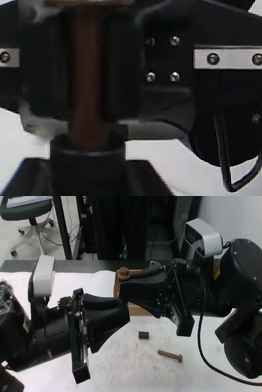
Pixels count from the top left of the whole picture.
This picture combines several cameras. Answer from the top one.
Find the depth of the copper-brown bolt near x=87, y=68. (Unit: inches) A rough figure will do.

4 in.

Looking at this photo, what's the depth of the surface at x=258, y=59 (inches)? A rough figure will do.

7 in.

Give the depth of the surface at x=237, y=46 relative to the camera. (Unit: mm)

174 mm.

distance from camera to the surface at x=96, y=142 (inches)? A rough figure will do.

4 in.

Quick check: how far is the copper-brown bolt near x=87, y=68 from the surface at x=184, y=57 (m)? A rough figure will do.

0.07 m.

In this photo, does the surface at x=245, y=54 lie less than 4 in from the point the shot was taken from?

No.

